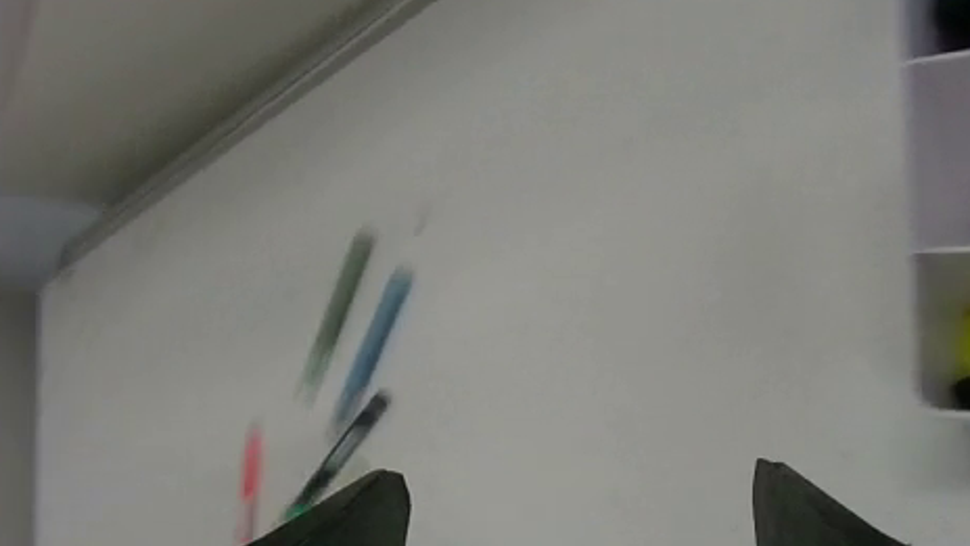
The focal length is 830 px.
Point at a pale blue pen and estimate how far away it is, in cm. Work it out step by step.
Location: (398, 287)
Opposite edges: (337, 427), (406, 268)
Apparent span = √((406 - 337)² + (427 - 268)²) = 173 px
Physical span ≈ 10.9 cm
Distance = focal length · physical span / apparent span = 830 · 10.9 / 173 = 52.3 cm
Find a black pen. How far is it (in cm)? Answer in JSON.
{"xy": [375, 411], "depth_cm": 50.0}
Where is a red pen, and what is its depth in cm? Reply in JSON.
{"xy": [253, 434], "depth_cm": 57.1}
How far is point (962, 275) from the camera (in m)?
0.26
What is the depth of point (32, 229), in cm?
87.5
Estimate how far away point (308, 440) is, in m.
0.54
